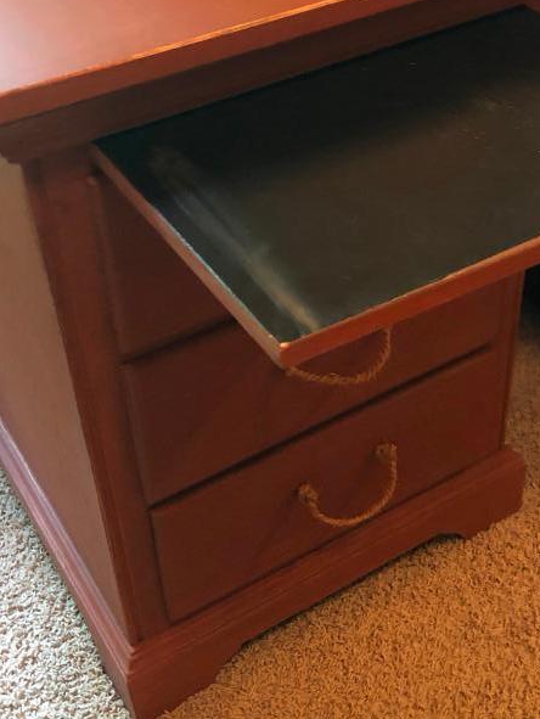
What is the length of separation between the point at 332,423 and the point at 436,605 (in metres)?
0.26

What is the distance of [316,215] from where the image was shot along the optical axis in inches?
22.7

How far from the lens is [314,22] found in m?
0.63

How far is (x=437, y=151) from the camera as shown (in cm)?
63

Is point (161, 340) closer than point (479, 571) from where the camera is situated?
Yes

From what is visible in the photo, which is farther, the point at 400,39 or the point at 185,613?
the point at 185,613

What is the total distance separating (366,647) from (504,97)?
584 mm

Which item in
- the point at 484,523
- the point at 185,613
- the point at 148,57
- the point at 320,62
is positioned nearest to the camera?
the point at 148,57

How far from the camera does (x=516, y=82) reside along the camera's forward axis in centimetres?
70

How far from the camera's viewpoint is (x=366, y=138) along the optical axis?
64 cm

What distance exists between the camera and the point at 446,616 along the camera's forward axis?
1.04 m

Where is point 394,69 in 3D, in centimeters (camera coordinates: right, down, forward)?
(9, -21, 71)

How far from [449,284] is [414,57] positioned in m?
0.27

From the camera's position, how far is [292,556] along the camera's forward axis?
3.26 ft

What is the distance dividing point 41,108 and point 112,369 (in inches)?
9.7

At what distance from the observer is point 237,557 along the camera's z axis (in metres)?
0.94

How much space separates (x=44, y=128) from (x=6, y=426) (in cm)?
60

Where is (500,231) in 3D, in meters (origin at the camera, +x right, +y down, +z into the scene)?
(0.13, -0.07, 0.56)

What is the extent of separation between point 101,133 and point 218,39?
10 cm

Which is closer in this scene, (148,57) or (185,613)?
(148,57)

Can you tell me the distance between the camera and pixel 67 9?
25.1 inches

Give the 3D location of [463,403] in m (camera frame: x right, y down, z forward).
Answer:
(0.20, 0.04, 1.01)

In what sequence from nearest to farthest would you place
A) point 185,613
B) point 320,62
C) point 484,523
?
point 320,62
point 185,613
point 484,523
